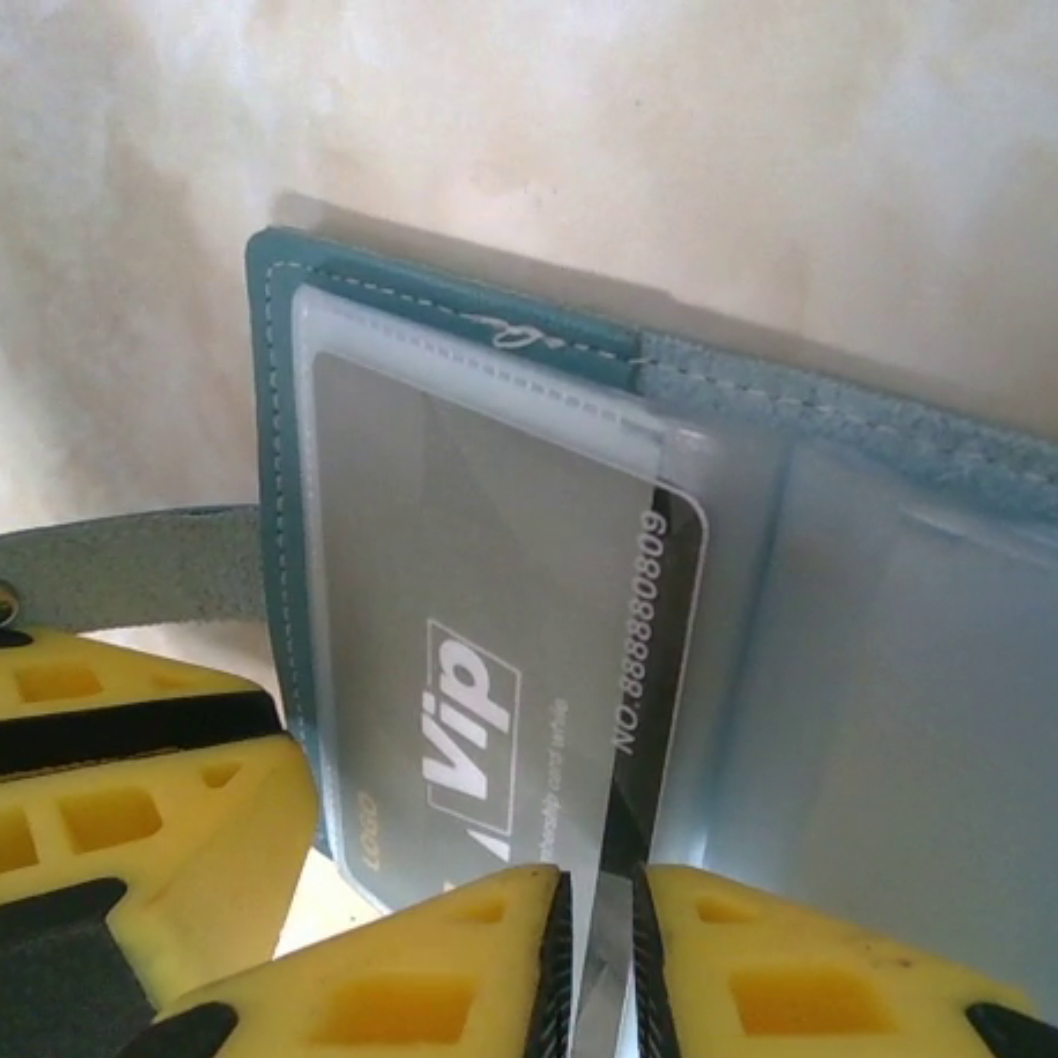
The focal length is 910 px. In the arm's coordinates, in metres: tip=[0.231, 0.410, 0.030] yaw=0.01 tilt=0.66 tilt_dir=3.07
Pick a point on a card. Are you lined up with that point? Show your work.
Card: at (463, 696)
Where the gripper would land, going straight down: (644, 869)
Offset right in the picture ≈ -0.026 m
Offset up in the picture ≈ 0.012 m
Picture right, in the arm's axes = (cos(yaw), sin(yaw)) = (cos(0.01), sin(0.01)) = (1.000, 0.010)
Picture up, in the arm's axes = (-sin(yaw), cos(yaw)) = (-0.010, 1.000)
Move = offset right · picture right + offset up · picture up = -0.026 · (1.000, 0.010) + 0.012 · (-0.010, 1.000) = (-0.026, 0.012) m
New position = tip + move = (0.231, 0.410) + (-0.026, 0.012) = (0.205, 0.422) m
Distance to move = √((-0.026)² + 0.012²) = 0.029 m
Lined up (within 0.02 m)? 0.029 ≥ 0.02, so no
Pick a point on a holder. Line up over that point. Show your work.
Holder: at (899, 426)
Where the gripper would land, going straight down: (644, 869)
Offset right in the picture ≈ 0.020 m
Offset up in the picture ≈ 0.051 m
Picture right, in the arm's axes = (cos(yaw), sin(yaw)) = (cos(0.01), sin(0.01)) = (1.000, 0.010)
Picture up, in the arm's axes = (-sin(yaw), cos(yaw)) = (-0.010, 1.000)
Move = offset right · picture right + offset up · picture up = 0.020 · (1.000, 0.010) + 0.051 · (-0.010, 1.000) = (0.019, 0.051) m
New position = tip + move = (0.231, 0.410) + (0.019, 0.051) = (0.250, 0.461) m
Distance to move = √(0.019² + 0.051²) = 0.054 m
Lined up before moving (within 0.02 m)? 0.054 ≥ 0.02, so no
